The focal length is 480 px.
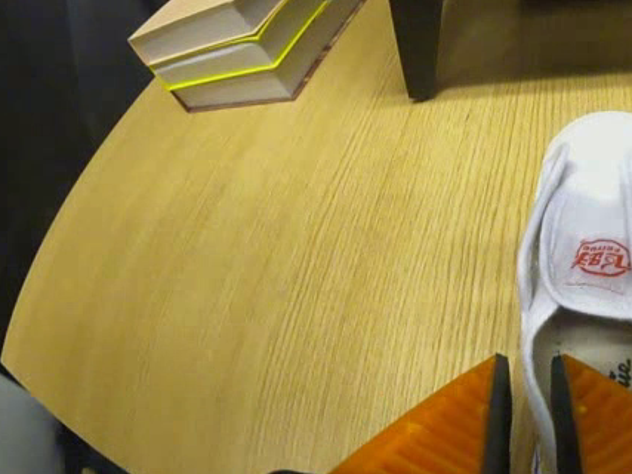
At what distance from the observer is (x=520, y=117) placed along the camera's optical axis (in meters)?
0.263

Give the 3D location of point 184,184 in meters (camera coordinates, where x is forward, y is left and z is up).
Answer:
(0.409, 0.116, 0.046)

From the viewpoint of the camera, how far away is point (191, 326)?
301 mm

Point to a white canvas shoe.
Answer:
(628, 237)

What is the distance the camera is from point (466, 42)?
33.5 cm

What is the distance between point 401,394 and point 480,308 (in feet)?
0.189

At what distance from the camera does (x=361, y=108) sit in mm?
348

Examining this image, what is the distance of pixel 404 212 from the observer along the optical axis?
10.47 inches

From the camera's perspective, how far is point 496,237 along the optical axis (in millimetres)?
224

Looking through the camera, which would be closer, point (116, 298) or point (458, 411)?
point (458, 411)

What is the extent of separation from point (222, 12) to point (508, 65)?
0.739ft

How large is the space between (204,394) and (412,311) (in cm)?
13.6

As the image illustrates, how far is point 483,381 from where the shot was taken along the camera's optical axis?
128 mm

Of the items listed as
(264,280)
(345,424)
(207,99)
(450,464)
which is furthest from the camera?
(207,99)

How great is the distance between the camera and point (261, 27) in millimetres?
351

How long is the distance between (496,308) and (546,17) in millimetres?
273

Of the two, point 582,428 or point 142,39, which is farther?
point 142,39

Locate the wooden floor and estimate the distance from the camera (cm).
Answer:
(268, 237), 31.2 cm

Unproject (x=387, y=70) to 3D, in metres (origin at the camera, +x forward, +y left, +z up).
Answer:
(0.361, -0.050, 0.150)
